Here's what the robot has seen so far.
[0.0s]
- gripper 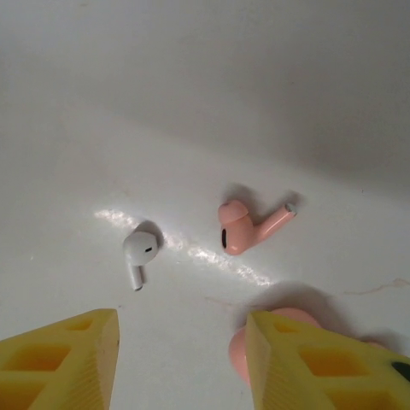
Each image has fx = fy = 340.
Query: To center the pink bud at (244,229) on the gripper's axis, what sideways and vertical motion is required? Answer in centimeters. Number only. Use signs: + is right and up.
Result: (+2.5, +0.4)
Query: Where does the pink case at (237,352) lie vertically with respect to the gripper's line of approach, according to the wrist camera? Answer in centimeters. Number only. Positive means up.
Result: -5.4
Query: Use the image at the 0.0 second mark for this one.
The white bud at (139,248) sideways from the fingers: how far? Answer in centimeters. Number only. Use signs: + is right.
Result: -2.0
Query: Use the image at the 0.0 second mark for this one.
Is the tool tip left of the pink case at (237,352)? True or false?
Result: true
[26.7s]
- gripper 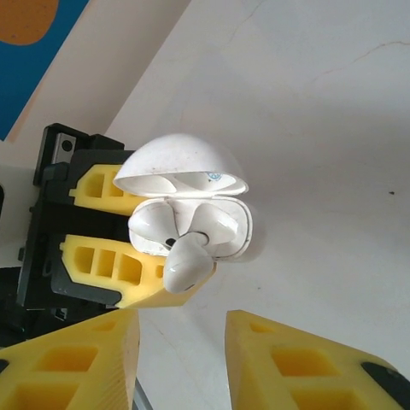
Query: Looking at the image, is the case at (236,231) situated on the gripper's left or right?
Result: right
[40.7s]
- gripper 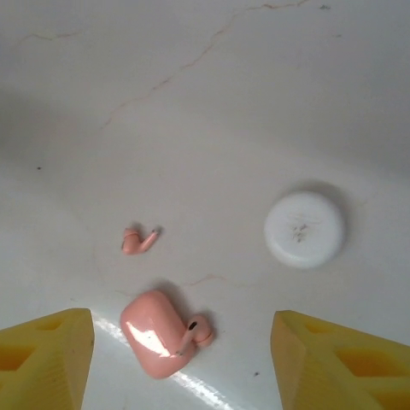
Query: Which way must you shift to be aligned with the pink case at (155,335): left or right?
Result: left
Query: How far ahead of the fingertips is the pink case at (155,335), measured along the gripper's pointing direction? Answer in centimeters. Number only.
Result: 10.2
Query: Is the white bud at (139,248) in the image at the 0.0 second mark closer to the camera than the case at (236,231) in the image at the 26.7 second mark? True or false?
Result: false
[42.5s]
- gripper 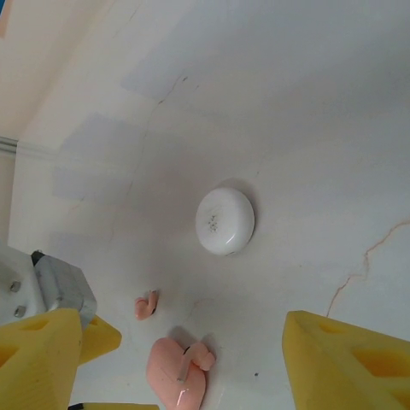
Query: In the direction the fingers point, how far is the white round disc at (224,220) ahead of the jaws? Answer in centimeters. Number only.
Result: 13.3
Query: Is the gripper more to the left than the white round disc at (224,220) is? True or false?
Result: true
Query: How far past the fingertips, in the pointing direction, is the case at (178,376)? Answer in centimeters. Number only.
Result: 9.3
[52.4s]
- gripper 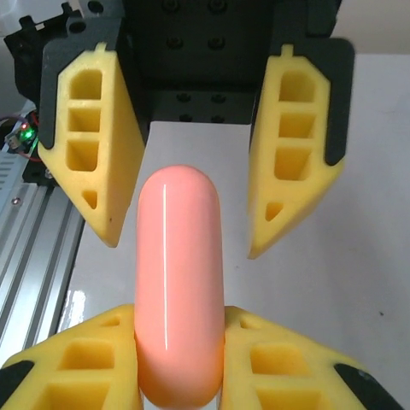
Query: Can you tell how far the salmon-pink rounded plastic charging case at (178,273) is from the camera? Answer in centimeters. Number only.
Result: 7.3
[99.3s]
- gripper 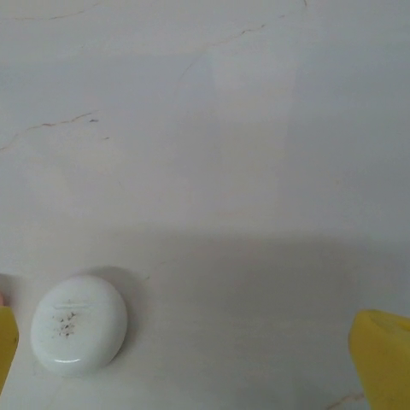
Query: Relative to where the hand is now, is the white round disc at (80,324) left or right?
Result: left
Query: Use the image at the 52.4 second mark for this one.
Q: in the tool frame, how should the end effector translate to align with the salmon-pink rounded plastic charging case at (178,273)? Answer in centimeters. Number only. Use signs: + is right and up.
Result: (-0.1, +2.6)
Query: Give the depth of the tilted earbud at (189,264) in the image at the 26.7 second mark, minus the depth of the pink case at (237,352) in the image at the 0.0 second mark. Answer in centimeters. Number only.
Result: -5.0
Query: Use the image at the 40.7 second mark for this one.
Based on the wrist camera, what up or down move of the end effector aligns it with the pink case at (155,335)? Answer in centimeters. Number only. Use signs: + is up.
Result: -11.9
